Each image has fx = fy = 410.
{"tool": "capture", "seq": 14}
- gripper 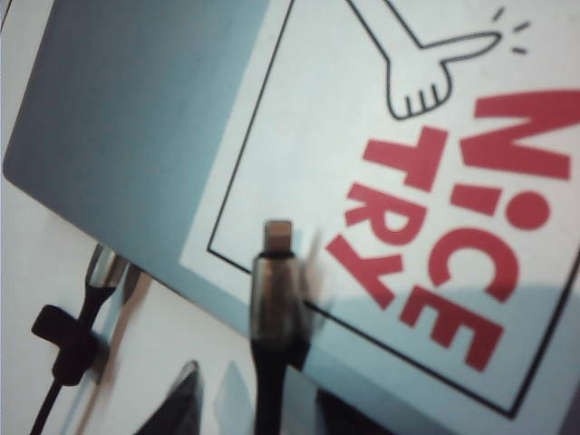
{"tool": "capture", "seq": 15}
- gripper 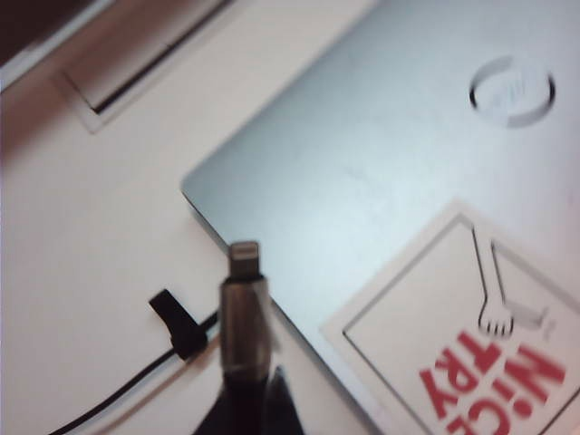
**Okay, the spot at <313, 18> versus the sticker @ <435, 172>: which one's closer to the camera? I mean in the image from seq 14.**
The sticker @ <435, 172>, I think.

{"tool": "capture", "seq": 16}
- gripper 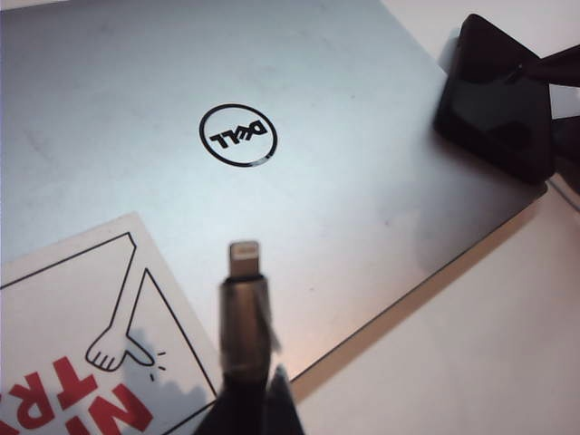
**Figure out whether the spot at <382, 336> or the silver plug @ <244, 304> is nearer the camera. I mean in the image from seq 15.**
The silver plug @ <244, 304> is in front.

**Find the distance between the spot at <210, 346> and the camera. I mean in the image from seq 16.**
Depth: 161 millimetres.

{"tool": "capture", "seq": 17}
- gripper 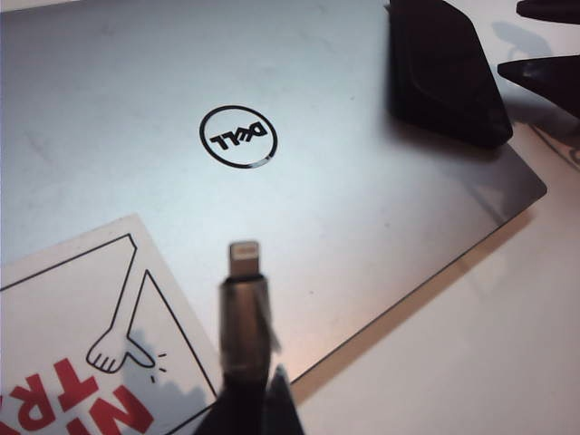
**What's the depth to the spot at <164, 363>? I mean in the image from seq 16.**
I'd estimate 154 millimetres.

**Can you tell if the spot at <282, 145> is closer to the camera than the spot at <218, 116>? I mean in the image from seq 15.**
yep

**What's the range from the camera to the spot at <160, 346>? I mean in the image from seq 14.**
The depth is 144 millimetres.

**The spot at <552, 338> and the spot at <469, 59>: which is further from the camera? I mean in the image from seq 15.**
That's the spot at <469, 59>.

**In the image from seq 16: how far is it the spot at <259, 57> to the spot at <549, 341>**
Around 231 millimetres, point to point.

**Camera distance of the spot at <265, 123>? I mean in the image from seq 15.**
I'd say 259 millimetres.

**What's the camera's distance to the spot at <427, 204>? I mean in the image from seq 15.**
Looks like 203 millimetres.

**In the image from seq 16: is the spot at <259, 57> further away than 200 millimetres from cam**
yep

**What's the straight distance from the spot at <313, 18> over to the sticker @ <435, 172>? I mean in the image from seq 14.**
About 52 millimetres, straight-line.

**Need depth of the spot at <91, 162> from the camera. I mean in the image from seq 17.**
184 millimetres, roughly.

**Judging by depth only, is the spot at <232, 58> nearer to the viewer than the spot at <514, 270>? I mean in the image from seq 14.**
nope

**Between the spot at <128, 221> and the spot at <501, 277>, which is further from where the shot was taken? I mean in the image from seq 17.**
The spot at <501, 277> is the more distant one.

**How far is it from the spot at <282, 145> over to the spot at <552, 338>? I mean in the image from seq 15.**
Roughly 165 millimetres in a straight line.

